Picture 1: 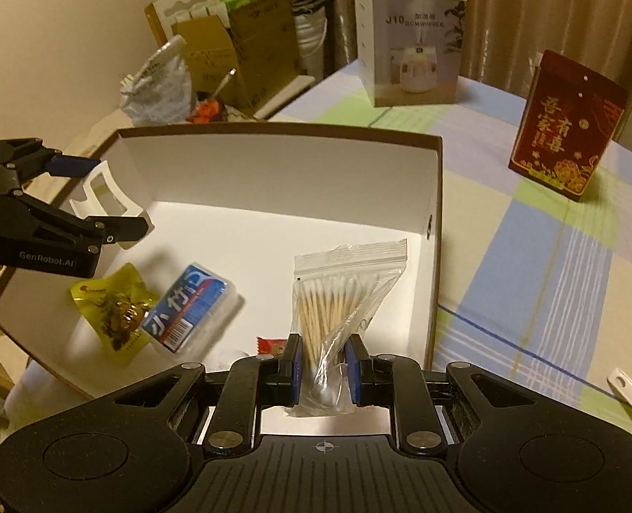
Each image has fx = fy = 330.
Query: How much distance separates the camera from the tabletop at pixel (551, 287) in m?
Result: 0.27 m
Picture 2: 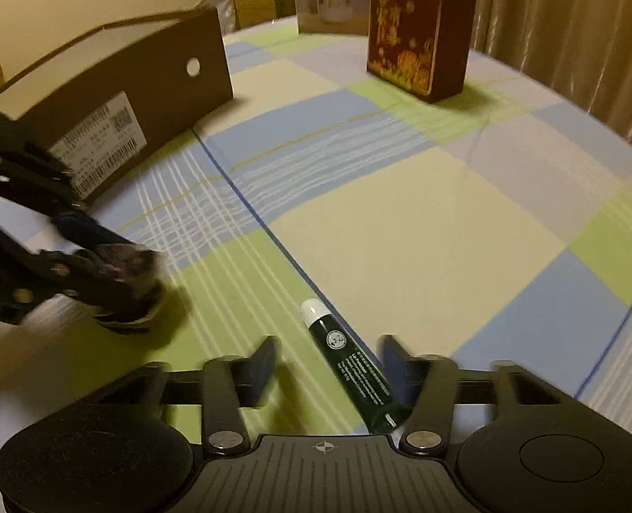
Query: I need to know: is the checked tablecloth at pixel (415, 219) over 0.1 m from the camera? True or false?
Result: true
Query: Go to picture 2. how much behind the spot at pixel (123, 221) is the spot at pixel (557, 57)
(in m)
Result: 0.64 m
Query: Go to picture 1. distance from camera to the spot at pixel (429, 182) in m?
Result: 0.27 m
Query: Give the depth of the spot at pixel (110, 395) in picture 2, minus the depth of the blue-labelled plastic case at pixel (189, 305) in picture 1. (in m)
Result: -0.20 m
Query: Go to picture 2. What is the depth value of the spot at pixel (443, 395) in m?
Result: 0.07 m
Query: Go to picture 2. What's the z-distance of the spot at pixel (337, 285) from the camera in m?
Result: 0.20 m
